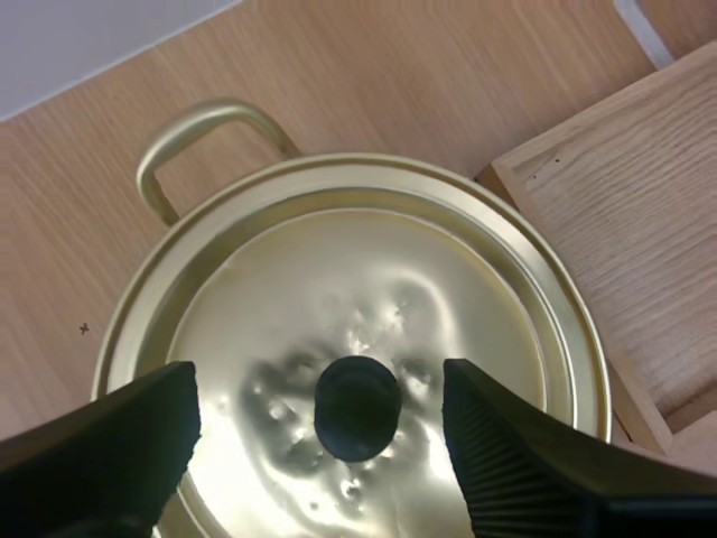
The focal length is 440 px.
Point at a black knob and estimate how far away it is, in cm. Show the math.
Location: (355, 405)
Edges: (358, 355), (358, 462)
Span in pixels = 462 - 355 = 107 px
Real span ≈ 3.0 cm
Distance from the camera = focal length · real span / span in pixels = 440 · 3.0 / 107 = 12.3 cm
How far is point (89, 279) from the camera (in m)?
0.220
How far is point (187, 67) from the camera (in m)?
0.233
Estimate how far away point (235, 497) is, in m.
0.146
